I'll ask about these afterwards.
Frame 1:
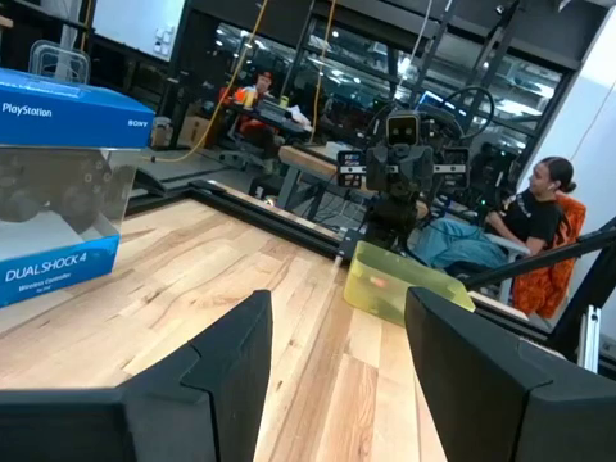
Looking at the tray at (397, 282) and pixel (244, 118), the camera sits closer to the tray at (397, 282).
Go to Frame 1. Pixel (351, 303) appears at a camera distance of 61.7 centimetres.
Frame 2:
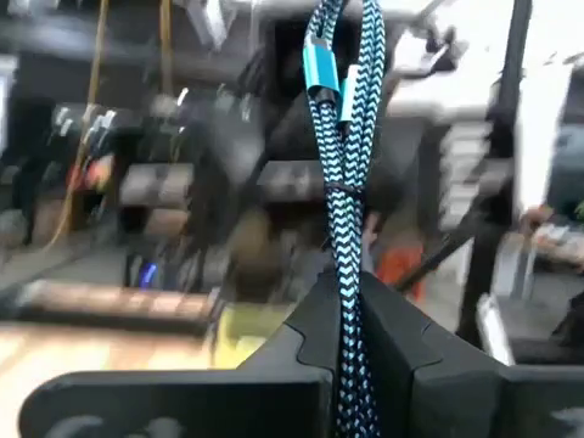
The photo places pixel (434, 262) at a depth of 59.1 centimetres.
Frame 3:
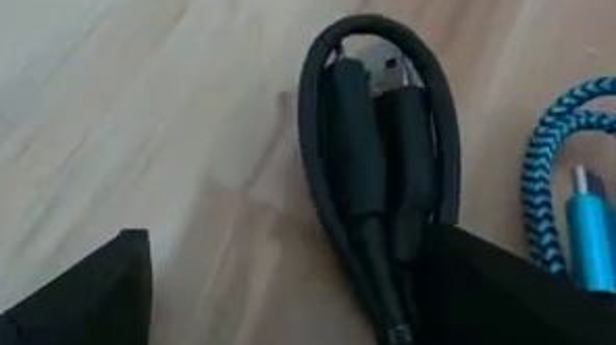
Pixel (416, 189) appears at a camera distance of 11.5 centimetres.
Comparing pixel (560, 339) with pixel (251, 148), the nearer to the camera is pixel (560, 339).
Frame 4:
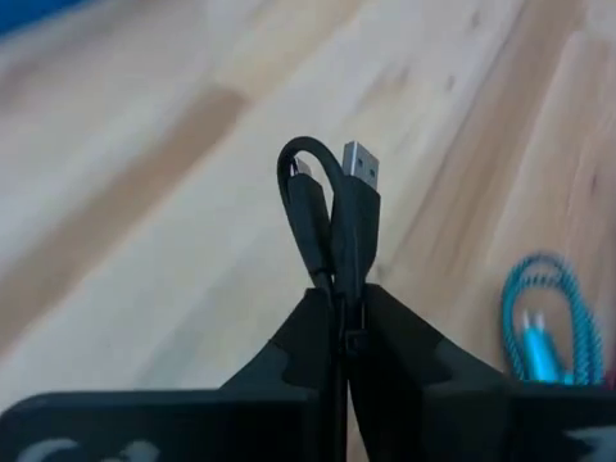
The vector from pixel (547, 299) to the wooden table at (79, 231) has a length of 18.3 centimetres.
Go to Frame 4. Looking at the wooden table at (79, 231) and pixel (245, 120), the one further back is pixel (245, 120).
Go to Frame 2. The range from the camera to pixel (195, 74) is 423.9 centimetres.
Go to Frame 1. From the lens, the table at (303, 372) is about 41.1 centimetres away.
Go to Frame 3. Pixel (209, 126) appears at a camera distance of 12.8 centimetres.
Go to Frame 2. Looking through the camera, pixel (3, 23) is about 404.1 centimetres away.
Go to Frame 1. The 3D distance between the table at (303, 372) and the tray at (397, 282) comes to 24.2 centimetres.
